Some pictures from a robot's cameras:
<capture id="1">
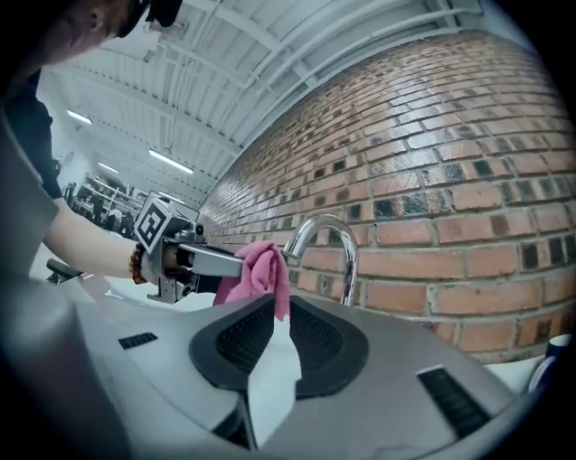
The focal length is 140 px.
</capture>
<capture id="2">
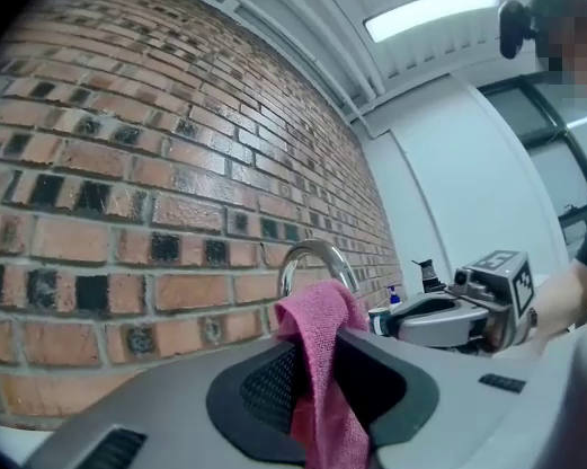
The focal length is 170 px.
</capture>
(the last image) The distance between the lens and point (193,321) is 212 millimetres.
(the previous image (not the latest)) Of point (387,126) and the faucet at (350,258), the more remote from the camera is point (387,126).
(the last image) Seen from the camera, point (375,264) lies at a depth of 813 millimetres.
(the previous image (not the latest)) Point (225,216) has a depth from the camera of 1151 millimetres.
